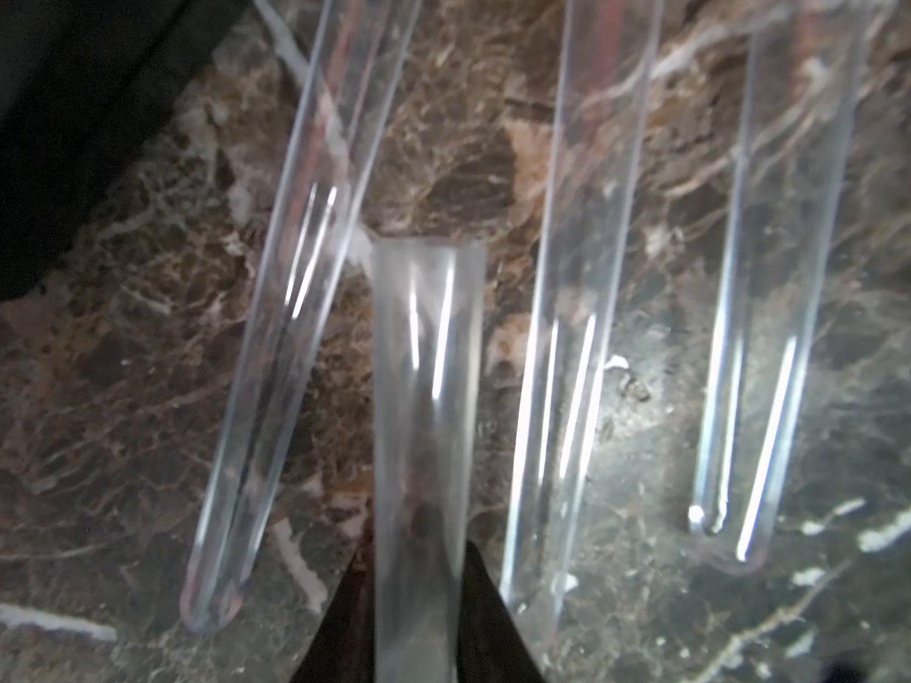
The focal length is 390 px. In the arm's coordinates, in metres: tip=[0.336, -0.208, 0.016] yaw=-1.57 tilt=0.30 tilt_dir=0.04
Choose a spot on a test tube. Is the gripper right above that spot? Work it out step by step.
Test tube: at (808, 44)
Where the gripper would land: (410, 555)
Offset right in the image ≈ 0.076 m
Offset up in the image ≈ 0.104 m
Image right, in the arm's axes = (cos(yaw), sin(yaw)) = (cos(-1.57), sin(-1.57)) = (0.001, -1.000)
Image up, in the arm's axes = (-sin(yaw), cos(yaw)) = (1.000, 0.001)
Move = offset right · image right + offset up · image up = 0.076 · (0.001, -1.000) + 0.104 · (1.000, 0.001) = (0.104, -0.076) m
Goal = tip + move = (0.336, -0.208) + (0.104, -0.076) = (0.440, -0.284) m
Distance to move = √(0.104² + (-0.076)²) = 0.129 m
Lined up (within 0.02 m)? 0.129 ≥ 0.02, so no
